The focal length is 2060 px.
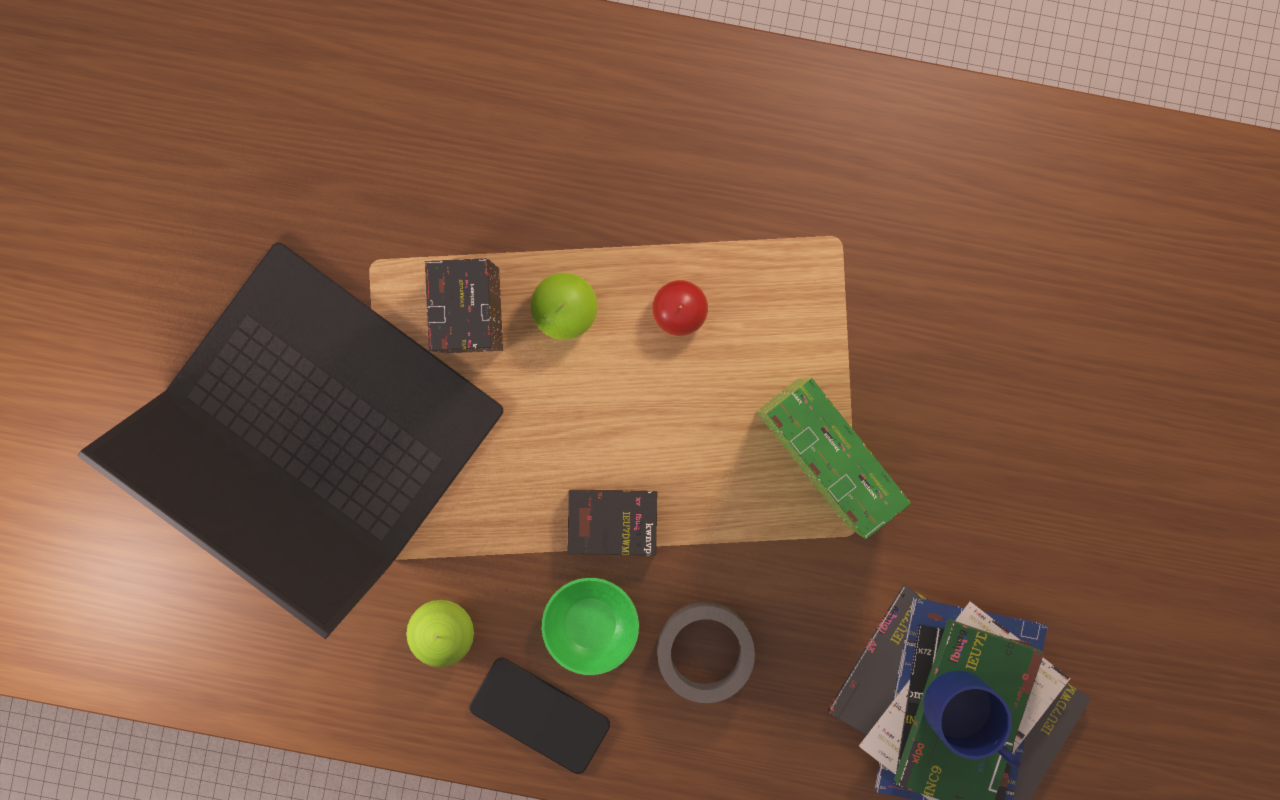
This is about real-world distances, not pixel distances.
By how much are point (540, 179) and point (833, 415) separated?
44.2 cm

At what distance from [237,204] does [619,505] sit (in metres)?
0.531

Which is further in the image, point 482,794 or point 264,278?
point 482,794

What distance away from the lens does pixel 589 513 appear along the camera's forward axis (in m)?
2.223

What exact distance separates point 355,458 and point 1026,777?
2.641 feet

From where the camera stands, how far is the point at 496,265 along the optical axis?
225.4 centimetres

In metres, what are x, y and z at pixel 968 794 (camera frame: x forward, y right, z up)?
(2.158, 0.343, -0.412)

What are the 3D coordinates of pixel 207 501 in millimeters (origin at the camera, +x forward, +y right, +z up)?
(2127, -446, -105)

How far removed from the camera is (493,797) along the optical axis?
2967 mm

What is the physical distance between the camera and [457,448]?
2243 mm

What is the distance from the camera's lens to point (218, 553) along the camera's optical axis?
2.070m

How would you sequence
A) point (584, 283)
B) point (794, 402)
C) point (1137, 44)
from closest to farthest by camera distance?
point (794, 402) < point (584, 283) < point (1137, 44)

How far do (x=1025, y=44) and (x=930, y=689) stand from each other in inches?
46.40

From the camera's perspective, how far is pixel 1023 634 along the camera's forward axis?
2211mm

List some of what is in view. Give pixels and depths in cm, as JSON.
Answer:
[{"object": "mug", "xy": [969, 716], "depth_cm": 215.3}]

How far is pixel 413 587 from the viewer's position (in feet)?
7.403

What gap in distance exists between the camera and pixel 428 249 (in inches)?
88.76

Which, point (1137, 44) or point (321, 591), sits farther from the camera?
point (1137, 44)
